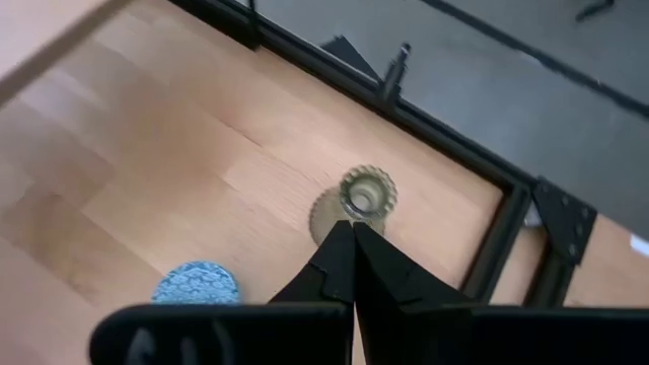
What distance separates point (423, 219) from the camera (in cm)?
31.1

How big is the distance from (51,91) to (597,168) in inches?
71.18

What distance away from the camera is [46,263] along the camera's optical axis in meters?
0.268

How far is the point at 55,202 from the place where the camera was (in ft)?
0.939

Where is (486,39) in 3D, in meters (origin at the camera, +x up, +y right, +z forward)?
(0.701, 0.794, 1.593)

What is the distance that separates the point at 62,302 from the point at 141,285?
0.060 m

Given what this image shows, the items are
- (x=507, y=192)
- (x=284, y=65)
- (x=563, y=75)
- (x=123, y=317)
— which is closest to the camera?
(x=123, y=317)

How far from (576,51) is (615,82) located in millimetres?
232

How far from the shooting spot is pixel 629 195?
1375 mm

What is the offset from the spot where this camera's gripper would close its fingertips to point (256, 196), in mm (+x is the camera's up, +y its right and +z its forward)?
(6, -73, 195)

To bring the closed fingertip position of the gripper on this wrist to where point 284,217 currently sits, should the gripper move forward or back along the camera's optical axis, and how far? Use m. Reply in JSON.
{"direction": "forward", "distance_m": 0.190}

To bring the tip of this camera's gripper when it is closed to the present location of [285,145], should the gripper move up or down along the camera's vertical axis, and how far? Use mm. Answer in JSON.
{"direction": "up", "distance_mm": 55}

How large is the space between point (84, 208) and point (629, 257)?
20.03 inches

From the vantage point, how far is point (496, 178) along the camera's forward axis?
323 millimetres

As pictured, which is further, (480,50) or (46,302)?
(480,50)

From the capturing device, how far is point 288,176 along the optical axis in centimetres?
31.3

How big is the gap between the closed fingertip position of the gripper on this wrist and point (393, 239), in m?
0.203

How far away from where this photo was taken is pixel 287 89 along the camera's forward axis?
0.346 metres

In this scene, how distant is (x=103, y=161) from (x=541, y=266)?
0.419m

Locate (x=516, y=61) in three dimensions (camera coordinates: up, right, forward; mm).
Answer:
(581, 925, 1562)

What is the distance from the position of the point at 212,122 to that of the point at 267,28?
0.118 metres

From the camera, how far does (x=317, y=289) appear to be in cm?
6.3

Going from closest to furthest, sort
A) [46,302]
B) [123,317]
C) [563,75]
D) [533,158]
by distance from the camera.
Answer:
[123,317] < [46,302] < [533,158] < [563,75]

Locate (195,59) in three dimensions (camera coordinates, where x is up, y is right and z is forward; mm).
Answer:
(132, -138, 350)

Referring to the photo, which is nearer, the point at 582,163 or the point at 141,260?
the point at 141,260

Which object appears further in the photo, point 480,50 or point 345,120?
point 480,50

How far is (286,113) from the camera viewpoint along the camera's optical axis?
336 mm
